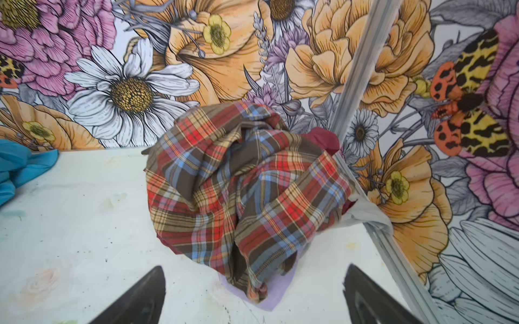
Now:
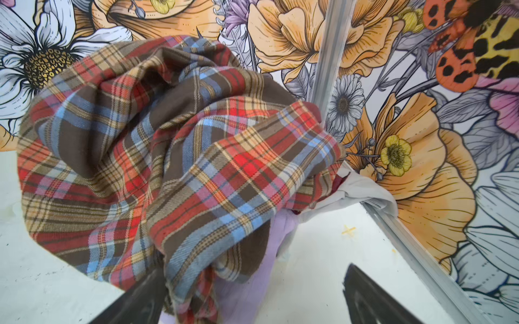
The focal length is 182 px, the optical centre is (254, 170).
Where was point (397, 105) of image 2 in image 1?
[403, 149]
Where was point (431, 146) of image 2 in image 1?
[424, 189]
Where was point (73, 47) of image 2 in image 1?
[148, 77]
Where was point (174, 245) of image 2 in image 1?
[256, 255]
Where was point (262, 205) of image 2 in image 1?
[300, 237]
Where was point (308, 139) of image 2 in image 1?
[328, 186]
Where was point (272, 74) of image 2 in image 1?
[301, 100]
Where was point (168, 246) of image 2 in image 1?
[253, 255]
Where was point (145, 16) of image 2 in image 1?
[205, 56]
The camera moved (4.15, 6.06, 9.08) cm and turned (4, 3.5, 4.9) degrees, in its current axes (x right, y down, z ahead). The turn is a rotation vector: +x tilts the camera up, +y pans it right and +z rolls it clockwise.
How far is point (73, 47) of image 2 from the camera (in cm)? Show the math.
Match in image 1: (148, 77)
Lens distortion: small, but non-square pixels can throw off triangulation
Depth by eye: about 33.7 cm
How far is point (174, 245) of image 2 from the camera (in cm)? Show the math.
Match in image 1: (256, 255)
Lens distortion: small, but non-square pixels can throw off triangulation
Depth by eye: about 9.9 cm
